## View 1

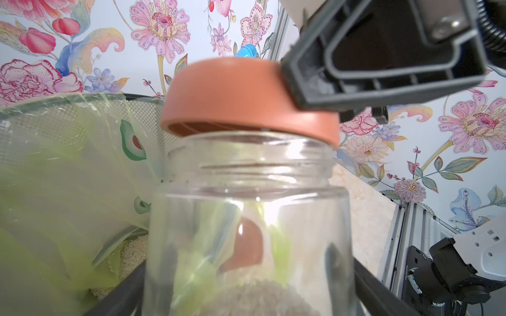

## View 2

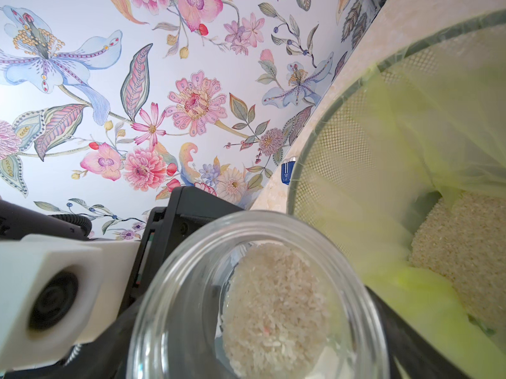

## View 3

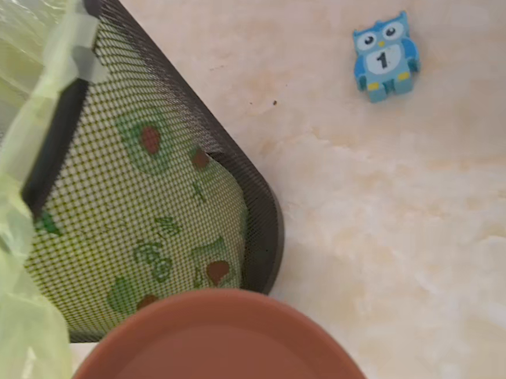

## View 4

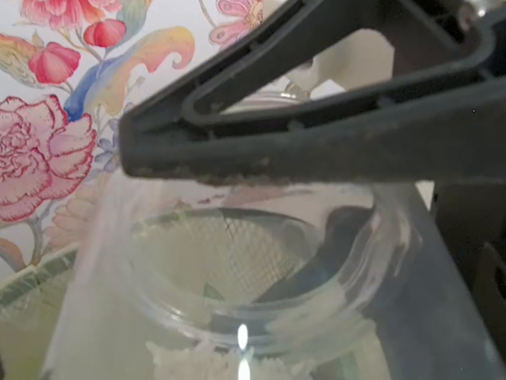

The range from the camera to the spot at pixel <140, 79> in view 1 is 47.9 centimetres.
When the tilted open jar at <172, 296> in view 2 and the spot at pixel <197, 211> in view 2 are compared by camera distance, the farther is the spot at pixel <197, 211> in view 2.
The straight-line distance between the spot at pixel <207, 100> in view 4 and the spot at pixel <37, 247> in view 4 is 52.6 centimetres.
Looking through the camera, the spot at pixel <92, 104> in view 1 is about 20.6 centimetres away.
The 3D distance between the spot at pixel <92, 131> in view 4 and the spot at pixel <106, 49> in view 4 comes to 8.3 centimetres.
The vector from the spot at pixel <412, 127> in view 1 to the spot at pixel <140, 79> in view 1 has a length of 83.9 centimetres.
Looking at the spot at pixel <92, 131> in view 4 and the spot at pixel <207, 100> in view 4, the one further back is the spot at pixel <92, 131> in view 4.
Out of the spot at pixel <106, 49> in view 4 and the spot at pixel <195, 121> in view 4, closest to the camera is the spot at pixel <195, 121> in view 4.
